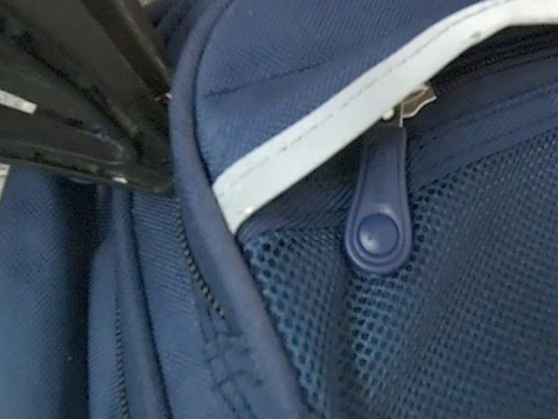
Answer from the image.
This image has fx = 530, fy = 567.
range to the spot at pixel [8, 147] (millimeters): 113
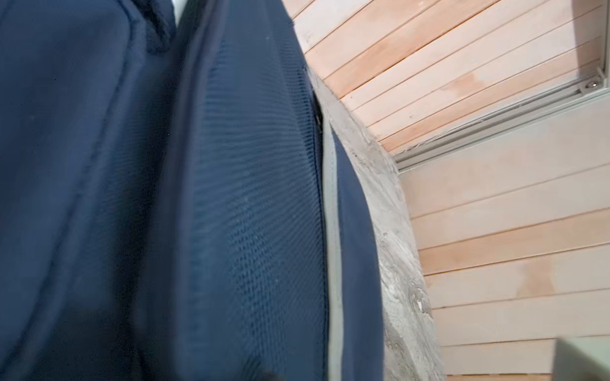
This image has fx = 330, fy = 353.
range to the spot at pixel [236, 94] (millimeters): 101
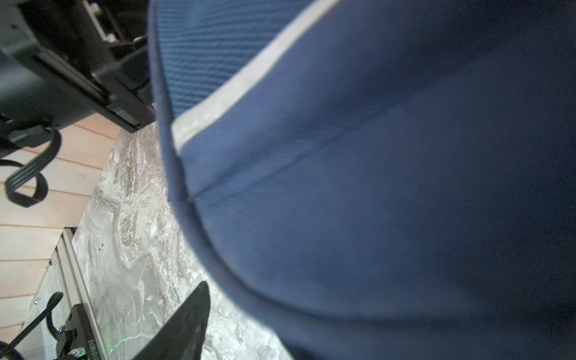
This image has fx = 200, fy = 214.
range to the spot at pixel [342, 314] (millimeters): 91
